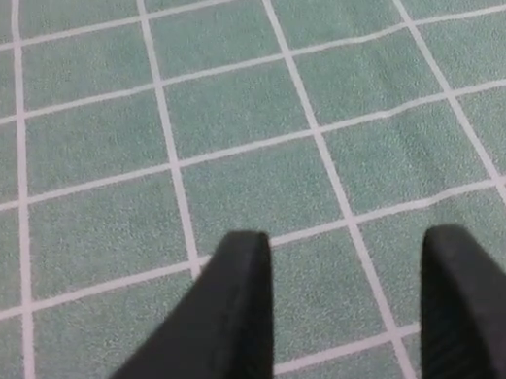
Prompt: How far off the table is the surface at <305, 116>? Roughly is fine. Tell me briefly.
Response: The surface at <305, 116> is 0 centimeters above the table.

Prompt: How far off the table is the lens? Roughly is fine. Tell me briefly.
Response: The camera is 22 centimeters above the table.

